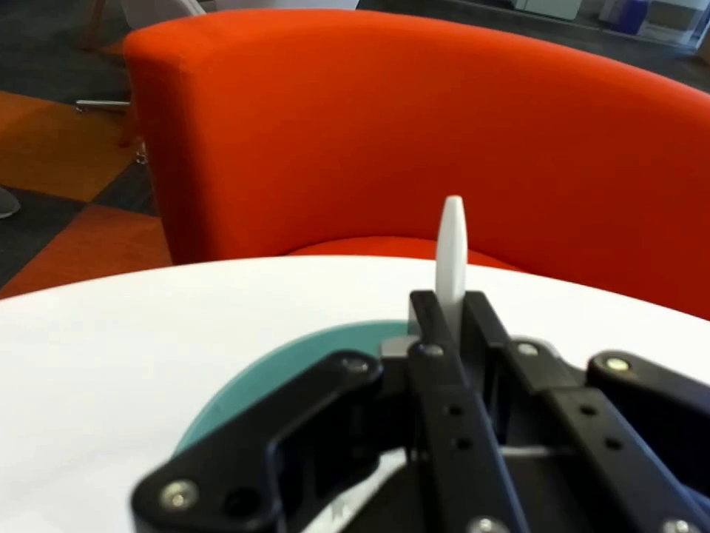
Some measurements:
> Of the two, the point at (243, 115) and the point at (9, 130), which is closest to the camera?
The point at (243, 115) and the point at (9, 130) differ in depth, and the closer of them is the point at (243, 115).
> distance from camera to the point at (48, 116)? Use metres.
Looking through the camera, the point at (48, 116) is about 2.069m away.
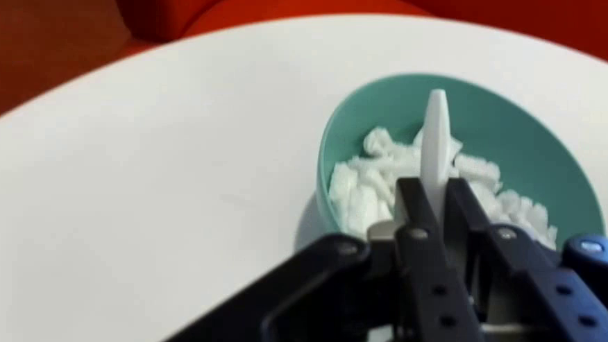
> Of the two, the point at (321, 28) and the point at (159, 166), which is closest to the camera?
The point at (321, 28) and the point at (159, 166) differ in depth, and the closer of them is the point at (159, 166).
> distance from camera to the point at (110, 21)? Use metres.
Looking through the camera, the point at (110, 21) is about 1.467m away.
